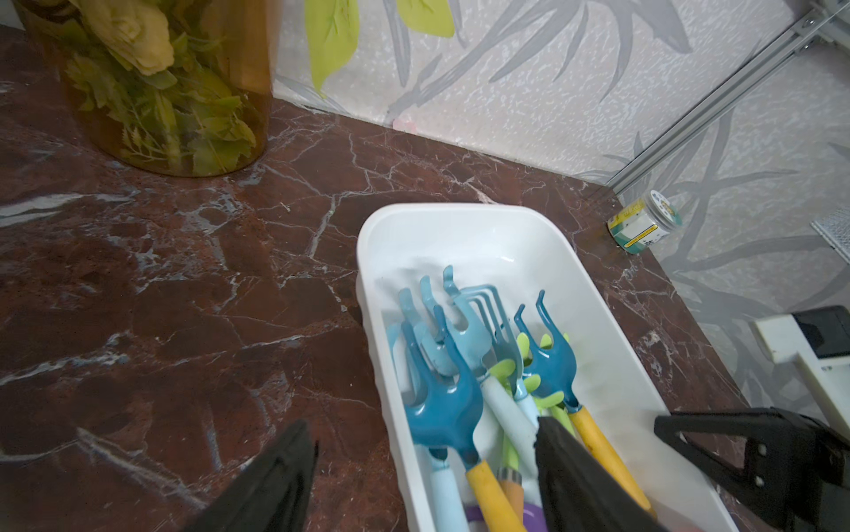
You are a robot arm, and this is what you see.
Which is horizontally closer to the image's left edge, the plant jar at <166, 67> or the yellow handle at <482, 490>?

the plant jar

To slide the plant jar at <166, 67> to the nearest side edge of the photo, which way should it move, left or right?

left

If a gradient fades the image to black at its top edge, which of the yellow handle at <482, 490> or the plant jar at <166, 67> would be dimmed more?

the plant jar

